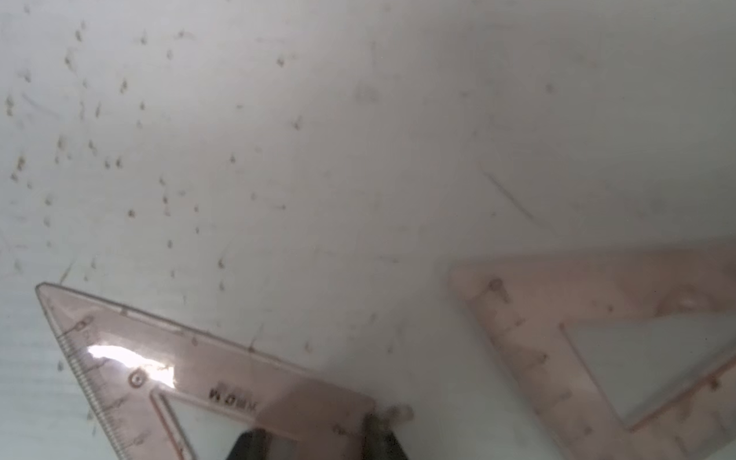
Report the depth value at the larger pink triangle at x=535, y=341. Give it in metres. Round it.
0.10
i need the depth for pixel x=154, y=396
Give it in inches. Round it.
3
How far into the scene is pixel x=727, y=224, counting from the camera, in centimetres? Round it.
11
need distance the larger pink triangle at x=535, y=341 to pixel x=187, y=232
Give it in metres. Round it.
0.09
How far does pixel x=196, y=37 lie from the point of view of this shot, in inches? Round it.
3
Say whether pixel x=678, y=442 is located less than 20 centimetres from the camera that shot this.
yes
